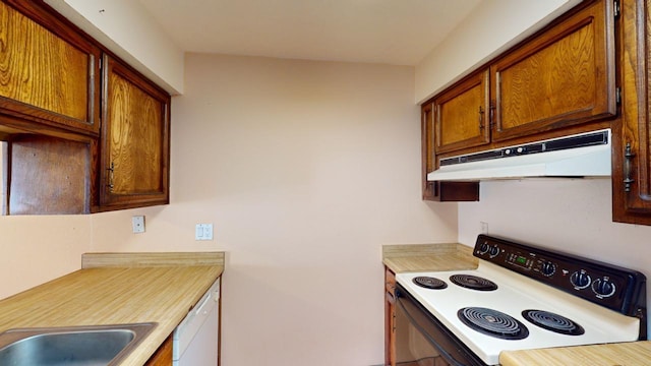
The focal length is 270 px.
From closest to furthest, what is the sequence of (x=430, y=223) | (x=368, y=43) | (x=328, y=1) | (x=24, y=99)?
(x=24, y=99) < (x=328, y=1) < (x=368, y=43) < (x=430, y=223)

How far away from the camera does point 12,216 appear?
135 cm

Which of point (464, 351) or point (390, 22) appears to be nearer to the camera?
point (464, 351)

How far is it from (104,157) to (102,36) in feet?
1.76

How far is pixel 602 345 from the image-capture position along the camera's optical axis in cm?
96

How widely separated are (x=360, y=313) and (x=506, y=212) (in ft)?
4.03

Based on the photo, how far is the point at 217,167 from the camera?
195 centimetres

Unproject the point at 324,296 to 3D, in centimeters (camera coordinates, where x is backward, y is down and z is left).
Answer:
(-201, 84, 0)

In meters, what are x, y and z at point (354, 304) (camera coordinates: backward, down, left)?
(-2.04, 0.91, -0.22)

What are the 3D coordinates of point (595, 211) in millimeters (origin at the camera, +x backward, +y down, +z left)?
(-1195, 127, -1187)

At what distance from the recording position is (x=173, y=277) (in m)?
1.67

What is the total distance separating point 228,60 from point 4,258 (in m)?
1.66

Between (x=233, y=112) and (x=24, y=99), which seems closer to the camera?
(x=24, y=99)

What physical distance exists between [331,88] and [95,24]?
4.44ft

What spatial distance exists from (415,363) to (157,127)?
210 centimetres

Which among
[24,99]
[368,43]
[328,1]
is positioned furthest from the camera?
[368,43]

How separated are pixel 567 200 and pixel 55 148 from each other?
2.39m

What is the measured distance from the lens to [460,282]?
5.20ft

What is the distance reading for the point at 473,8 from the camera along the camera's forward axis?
1457 mm

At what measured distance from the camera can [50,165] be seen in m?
1.21

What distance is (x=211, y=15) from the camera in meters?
1.52

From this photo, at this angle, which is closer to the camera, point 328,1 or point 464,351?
point 464,351

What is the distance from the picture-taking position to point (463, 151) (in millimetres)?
1664
